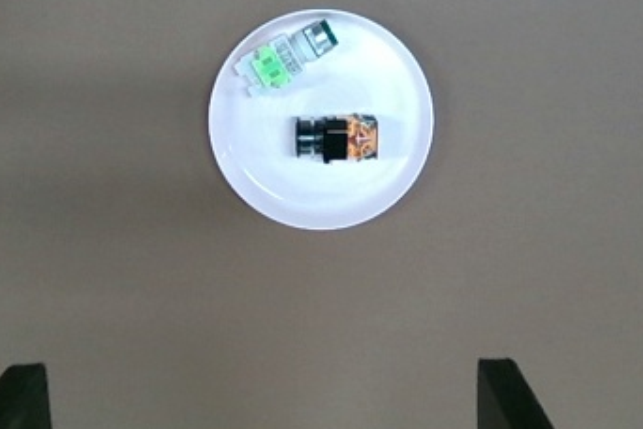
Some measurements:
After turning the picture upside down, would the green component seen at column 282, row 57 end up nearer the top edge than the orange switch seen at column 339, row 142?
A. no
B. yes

A

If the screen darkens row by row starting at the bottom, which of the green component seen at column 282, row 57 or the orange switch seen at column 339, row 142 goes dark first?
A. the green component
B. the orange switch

B

